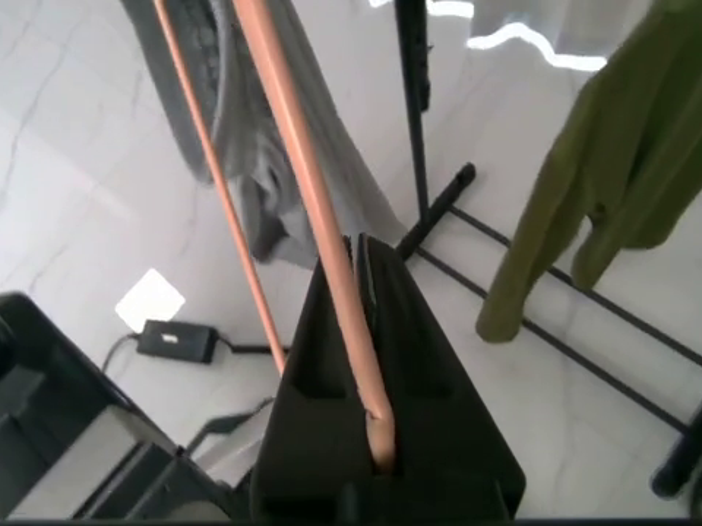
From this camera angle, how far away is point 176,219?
1413 mm

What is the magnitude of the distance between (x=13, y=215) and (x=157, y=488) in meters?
1.460

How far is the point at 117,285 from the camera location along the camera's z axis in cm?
134.6

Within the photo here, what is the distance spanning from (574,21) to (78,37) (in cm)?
175.7

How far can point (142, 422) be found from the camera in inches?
18.43

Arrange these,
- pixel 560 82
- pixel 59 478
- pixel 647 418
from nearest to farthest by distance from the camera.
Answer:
1. pixel 59 478
2. pixel 647 418
3. pixel 560 82

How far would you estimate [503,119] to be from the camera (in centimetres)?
134.6

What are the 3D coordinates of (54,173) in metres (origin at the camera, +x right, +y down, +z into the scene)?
(-1.016, -0.309, 1.537)

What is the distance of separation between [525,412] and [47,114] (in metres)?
1.833

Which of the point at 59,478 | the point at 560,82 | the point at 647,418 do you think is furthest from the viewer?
the point at 560,82

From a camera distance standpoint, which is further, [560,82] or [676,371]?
[560,82]

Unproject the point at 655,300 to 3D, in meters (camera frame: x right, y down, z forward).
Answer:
(0.689, 0.085, 1.114)

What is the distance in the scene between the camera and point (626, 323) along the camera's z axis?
1.107 meters

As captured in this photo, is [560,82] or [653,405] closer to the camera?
[653,405]

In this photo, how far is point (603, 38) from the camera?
1.256 meters

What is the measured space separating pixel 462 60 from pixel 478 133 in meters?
0.265

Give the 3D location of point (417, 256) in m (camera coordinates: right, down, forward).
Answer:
(0.170, -0.017, 1.247)

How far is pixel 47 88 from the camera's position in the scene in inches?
66.75

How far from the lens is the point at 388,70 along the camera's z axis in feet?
4.833

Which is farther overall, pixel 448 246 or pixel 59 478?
pixel 448 246

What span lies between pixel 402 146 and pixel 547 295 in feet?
1.843

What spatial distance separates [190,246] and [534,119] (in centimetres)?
103.7

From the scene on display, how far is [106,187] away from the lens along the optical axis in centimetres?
149.1
